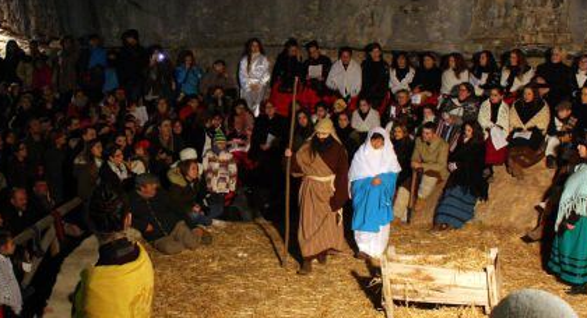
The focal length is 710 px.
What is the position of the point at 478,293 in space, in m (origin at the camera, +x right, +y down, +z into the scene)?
(1.90, 1.39, 7.31)

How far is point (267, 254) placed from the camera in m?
9.39

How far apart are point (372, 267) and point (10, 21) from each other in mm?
11194

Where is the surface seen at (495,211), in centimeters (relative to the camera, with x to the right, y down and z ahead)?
(299, 78, 1059)

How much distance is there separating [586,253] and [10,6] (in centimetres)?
1320

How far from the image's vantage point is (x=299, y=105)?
39.1 feet

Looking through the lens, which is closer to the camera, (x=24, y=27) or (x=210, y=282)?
(x=210, y=282)

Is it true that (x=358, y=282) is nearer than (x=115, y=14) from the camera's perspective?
Yes

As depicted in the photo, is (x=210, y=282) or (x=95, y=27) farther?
(x=95, y=27)

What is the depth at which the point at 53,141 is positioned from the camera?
9.98 metres

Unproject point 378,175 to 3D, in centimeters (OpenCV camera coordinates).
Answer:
(109, 21, 915)

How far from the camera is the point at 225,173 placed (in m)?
10.4

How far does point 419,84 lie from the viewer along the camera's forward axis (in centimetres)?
1200

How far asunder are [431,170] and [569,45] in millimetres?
4498

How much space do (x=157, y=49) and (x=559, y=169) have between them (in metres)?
7.61

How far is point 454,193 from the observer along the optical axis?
10358mm

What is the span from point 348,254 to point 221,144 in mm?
2641

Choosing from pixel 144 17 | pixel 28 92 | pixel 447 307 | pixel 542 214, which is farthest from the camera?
pixel 144 17

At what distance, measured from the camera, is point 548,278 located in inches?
342

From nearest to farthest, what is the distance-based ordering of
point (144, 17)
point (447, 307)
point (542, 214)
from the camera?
point (447, 307)
point (542, 214)
point (144, 17)

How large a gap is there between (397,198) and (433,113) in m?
1.45

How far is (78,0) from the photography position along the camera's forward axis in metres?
14.9

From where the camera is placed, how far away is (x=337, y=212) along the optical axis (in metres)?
8.88
